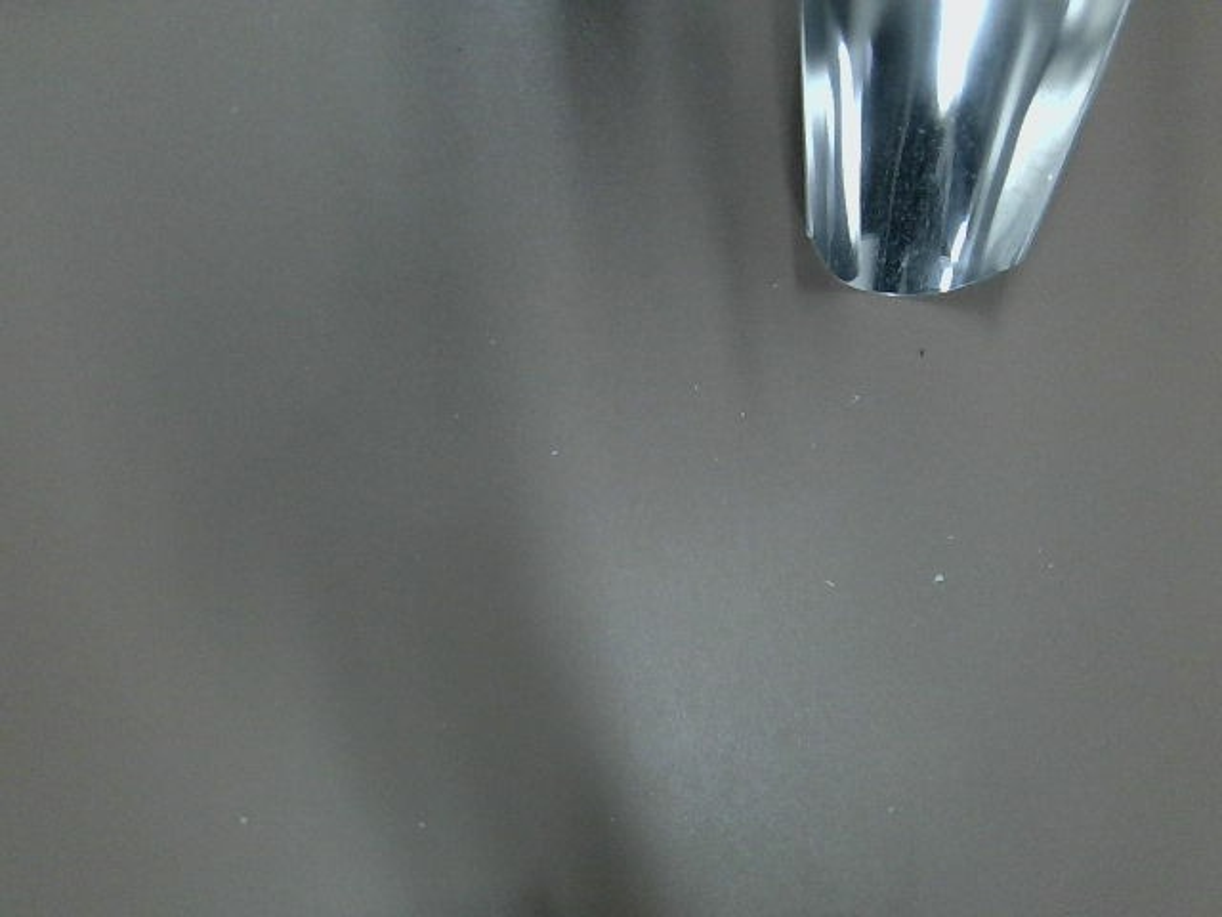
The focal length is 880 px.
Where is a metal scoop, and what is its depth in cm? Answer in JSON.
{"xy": [944, 106], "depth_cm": 27.2}
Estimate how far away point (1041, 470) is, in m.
0.308
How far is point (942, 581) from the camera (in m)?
0.313
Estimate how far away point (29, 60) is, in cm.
29.6
